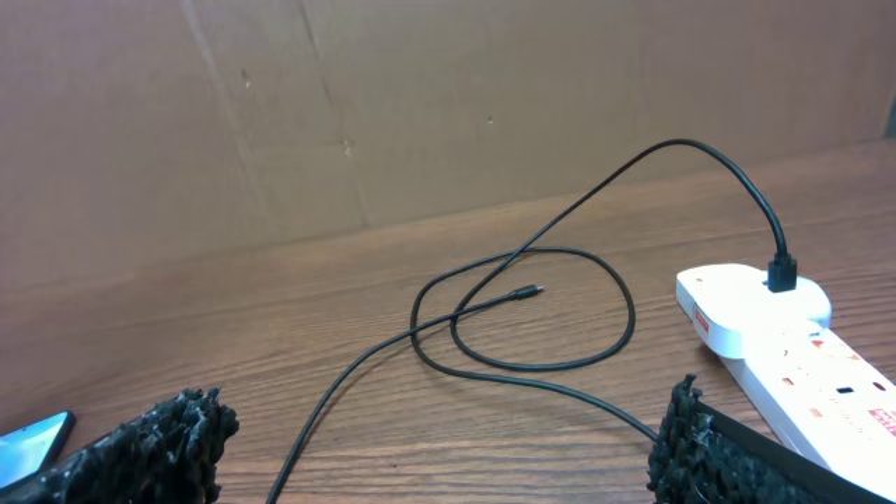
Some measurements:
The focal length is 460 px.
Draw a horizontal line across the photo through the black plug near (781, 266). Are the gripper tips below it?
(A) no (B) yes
B

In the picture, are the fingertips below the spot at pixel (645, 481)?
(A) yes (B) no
B

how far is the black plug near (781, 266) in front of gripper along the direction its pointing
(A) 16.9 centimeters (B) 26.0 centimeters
A

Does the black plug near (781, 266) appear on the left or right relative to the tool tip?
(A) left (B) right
B

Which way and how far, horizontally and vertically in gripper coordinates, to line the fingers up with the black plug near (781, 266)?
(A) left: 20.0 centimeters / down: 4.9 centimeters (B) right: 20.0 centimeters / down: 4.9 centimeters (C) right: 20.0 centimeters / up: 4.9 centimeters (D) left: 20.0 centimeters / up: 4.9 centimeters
B

